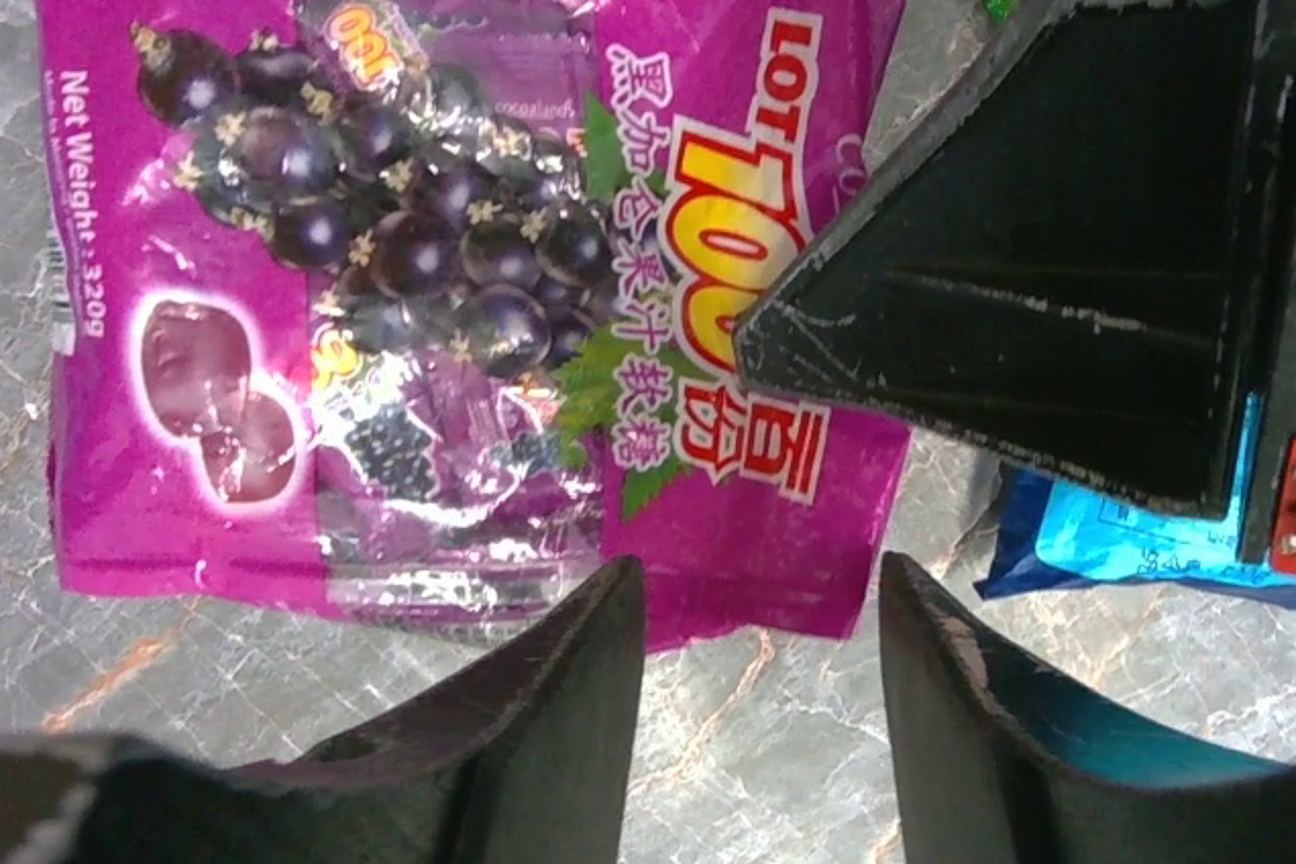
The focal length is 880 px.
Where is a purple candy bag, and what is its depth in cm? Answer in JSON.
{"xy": [333, 231], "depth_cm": 14.8}
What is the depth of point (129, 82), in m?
0.14
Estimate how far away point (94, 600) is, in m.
0.22
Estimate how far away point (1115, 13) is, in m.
0.09
